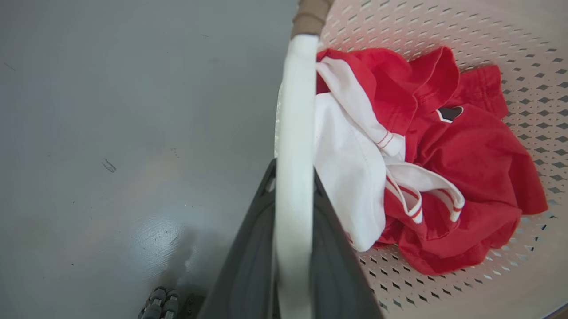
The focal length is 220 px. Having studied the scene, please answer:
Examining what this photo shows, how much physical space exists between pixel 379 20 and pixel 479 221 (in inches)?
6.62

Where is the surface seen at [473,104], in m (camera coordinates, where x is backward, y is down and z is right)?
(-0.194, -0.044, 0.176)

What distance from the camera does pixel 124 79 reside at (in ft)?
0.971

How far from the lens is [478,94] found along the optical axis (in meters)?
0.192

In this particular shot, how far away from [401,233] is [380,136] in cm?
8.3

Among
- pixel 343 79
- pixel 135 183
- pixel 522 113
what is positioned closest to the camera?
pixel 343 79

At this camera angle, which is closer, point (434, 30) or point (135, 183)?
point (434, 30)

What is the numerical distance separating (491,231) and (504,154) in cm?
6.8

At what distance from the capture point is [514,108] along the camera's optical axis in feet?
0.637

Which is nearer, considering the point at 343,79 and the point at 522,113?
the point at 343,79

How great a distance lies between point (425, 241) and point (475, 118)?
120 mm

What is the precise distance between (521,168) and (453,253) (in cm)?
9.8

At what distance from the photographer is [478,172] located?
17.8 cm

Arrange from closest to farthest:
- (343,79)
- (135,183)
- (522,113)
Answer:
(343,79) → (522,113) → (135,183)

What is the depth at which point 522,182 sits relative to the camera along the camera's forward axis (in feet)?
0.571

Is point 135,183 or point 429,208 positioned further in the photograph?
point 135,183

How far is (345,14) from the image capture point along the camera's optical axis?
137 mm

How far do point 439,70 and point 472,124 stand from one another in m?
0.061

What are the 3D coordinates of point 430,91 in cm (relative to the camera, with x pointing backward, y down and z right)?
(-17.8, -5.1, 12.3)

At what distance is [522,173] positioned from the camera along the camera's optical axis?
17.3 centimetres

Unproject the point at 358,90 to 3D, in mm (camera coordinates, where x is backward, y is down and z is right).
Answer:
(-141, -40, 49)

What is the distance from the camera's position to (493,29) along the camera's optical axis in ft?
0.503

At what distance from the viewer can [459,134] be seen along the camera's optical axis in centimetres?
18.3
